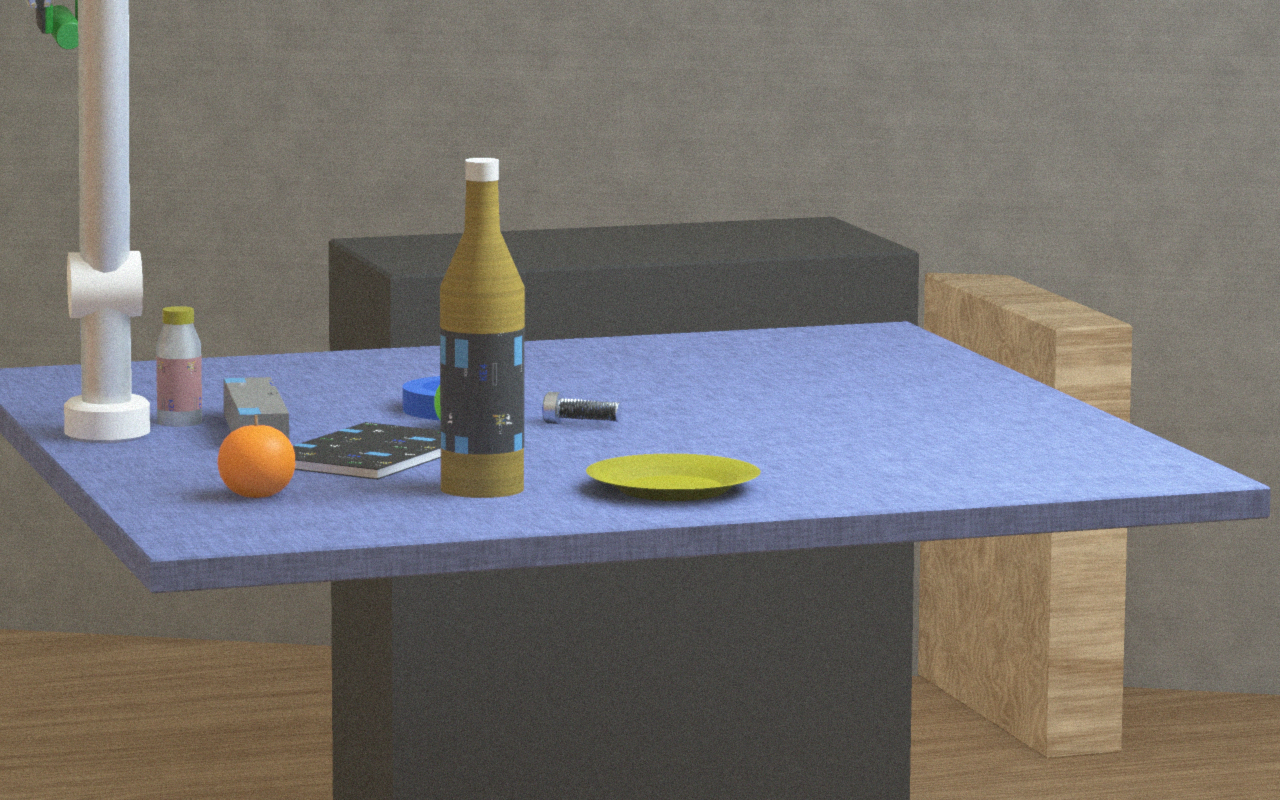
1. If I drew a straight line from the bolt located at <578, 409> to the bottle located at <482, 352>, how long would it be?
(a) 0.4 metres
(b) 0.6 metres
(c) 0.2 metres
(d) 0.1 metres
(a)
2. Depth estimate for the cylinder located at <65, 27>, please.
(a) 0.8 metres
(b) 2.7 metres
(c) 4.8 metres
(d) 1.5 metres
(c)
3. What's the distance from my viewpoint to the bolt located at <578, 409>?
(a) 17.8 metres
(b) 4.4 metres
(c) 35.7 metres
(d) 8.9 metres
(b)
